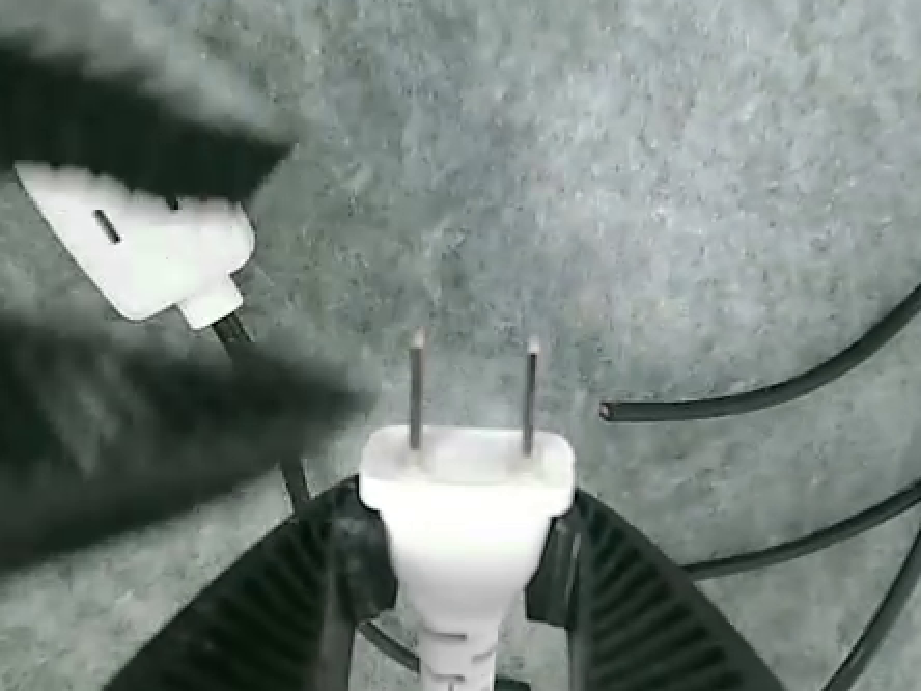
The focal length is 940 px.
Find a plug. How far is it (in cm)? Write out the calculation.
Position in the image: (467, 499)
Edge pixels: (360, 474), (541, 550)
Apparent size = √((541 − 360)² + (550 − 474)²) = 196 px
True size ≈ 2.5 cm
Distance from the camera = focal length × true size / apparent size = 940 × 2.5 / 196 = 12.0 cm
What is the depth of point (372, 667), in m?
0.235
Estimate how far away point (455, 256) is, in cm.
21.1
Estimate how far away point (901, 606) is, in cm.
26.9
